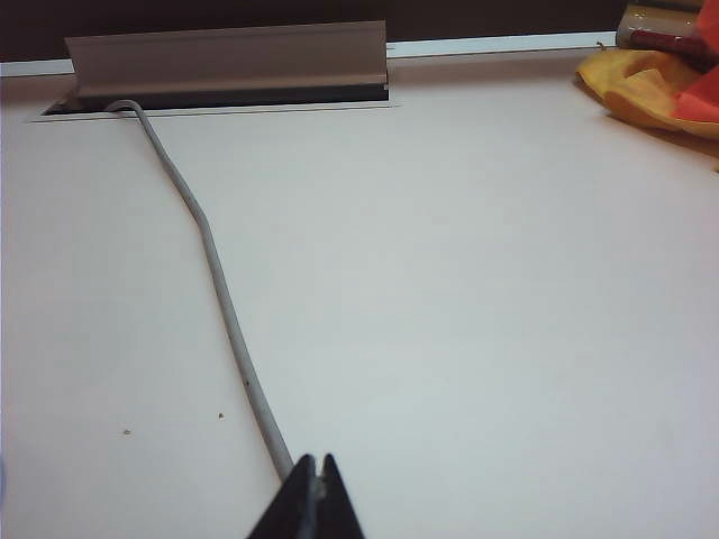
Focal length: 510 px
depth of pixel 524,90
A rough figure will do.
54cm
Compute the depth of pixel 510,217 in camera coordinates. A rough figure will do.
36cm
Determine the distance from pixel 175,494 to pixel 217,504. A rough figure will do.
2cm
How much distance separates the camera from pixel 575,281? A rough figure will do.
30cm
